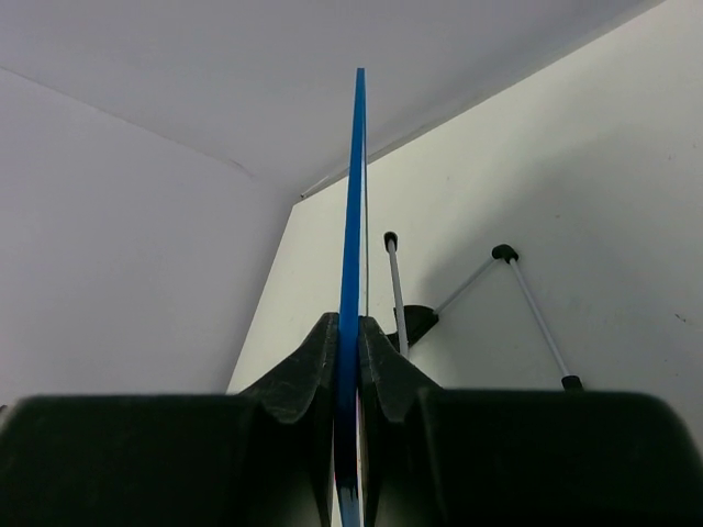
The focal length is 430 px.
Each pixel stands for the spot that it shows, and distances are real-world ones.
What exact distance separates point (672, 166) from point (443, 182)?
25.9 cm

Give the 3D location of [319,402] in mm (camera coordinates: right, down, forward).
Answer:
(-5, 25, 76)

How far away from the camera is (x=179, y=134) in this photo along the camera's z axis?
98.1cm

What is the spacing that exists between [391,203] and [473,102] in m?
0.17

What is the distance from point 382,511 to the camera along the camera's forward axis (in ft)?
0.21

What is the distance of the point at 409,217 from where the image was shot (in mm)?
547

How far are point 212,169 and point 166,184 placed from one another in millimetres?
115

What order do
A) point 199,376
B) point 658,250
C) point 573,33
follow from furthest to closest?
point 199,376 → point 573,33 → point 658,250

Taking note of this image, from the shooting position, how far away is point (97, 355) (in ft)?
3.07

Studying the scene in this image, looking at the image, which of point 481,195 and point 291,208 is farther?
point 291,208

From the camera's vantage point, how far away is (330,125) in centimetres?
75.6

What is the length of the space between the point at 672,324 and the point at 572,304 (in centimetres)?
6.4

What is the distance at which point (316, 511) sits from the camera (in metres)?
0.07

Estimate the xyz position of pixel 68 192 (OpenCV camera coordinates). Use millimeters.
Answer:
(-606, -150, 925)

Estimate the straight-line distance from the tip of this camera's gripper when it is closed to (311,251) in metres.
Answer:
0.69

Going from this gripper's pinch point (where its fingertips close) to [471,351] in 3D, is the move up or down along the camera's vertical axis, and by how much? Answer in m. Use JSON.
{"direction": "down", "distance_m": 0.056}

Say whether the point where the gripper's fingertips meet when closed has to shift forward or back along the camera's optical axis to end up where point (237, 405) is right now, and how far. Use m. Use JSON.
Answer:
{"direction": "back", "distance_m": 0.113}

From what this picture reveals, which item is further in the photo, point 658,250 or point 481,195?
point 481,195

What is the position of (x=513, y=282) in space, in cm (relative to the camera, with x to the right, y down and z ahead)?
(13.2, 1.7, 34.7)

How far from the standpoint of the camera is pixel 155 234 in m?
1.00

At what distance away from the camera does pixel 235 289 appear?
107.6 centimetres

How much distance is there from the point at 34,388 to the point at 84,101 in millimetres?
621

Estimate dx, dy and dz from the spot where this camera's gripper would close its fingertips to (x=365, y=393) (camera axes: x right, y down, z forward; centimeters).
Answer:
(0.6, 0.6, -6.7)

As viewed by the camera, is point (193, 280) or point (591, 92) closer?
point (591, 92)

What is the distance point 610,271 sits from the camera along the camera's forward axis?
275 millimetres

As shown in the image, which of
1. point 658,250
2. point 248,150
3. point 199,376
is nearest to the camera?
point 658,250

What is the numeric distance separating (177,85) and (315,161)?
30.1 centimetres
